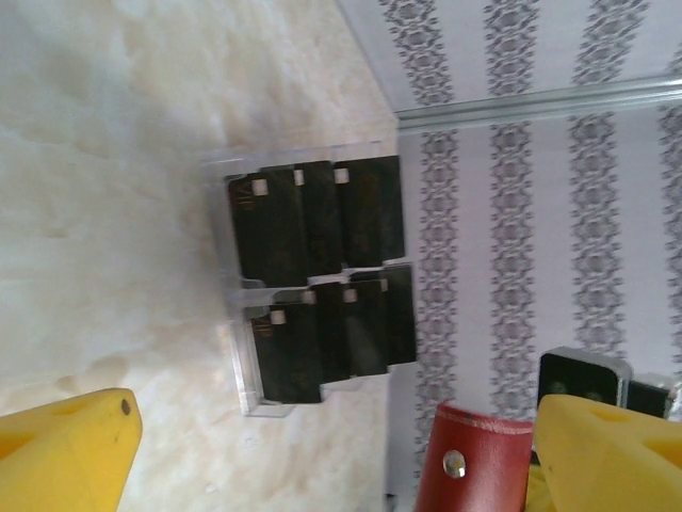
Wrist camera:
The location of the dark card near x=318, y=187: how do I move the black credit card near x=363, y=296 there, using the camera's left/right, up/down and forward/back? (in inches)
left: 1.4in, up: 3.2in and back: 1.5in
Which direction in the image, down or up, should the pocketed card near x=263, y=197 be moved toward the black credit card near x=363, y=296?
down
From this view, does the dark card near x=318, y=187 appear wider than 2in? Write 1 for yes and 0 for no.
0
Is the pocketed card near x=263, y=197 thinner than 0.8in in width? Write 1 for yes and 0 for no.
0
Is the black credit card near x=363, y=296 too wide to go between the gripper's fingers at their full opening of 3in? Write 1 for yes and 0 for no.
0
